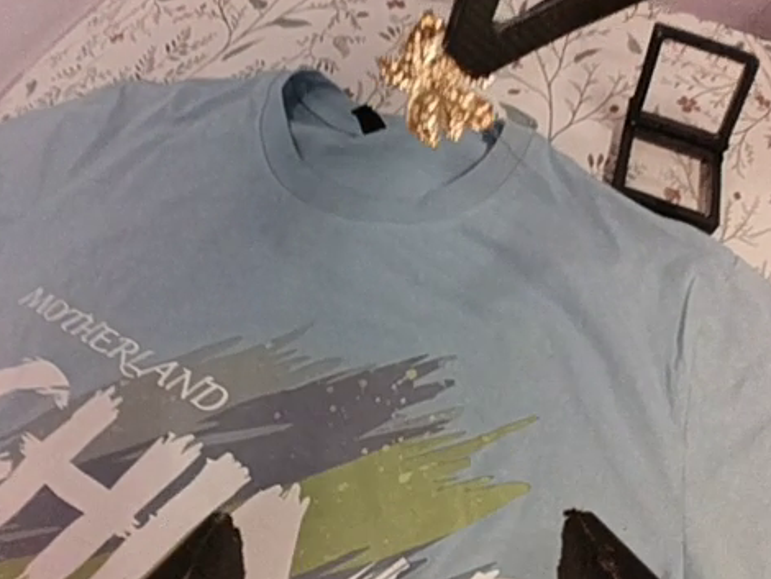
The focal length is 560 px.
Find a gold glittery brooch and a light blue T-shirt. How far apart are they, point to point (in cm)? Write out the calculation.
Gold glittery brooch: at (447, 102), depth ≈ 16.4 cm
Light blue T-shirt: at (214, 297), depth ≈ 28.2 cm
Difference in the image plane ≈ 13.0 cm
Depth difference = 28.2 − 16.4 = 11.8 cm
Total distance = √(difference in the image plane² + depth difference²) = √(13.0² + 11.8²) = 17.6 cm
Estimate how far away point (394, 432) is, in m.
0.240
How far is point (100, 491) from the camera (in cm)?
22.4
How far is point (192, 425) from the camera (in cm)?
24.4
